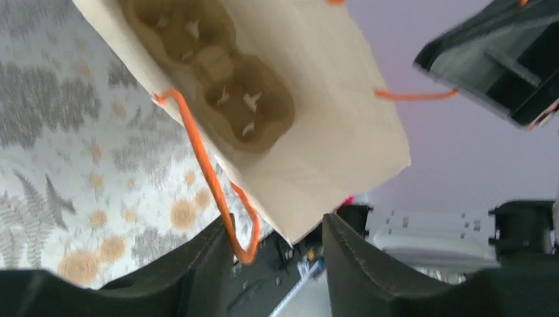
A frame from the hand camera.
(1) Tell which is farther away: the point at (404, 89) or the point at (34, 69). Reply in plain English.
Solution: The point at (404, 89), it's more distant.
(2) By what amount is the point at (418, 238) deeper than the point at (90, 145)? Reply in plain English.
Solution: Just about 14.0 cm.
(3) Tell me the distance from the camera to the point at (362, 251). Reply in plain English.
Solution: Estimated at 9.6 cm.
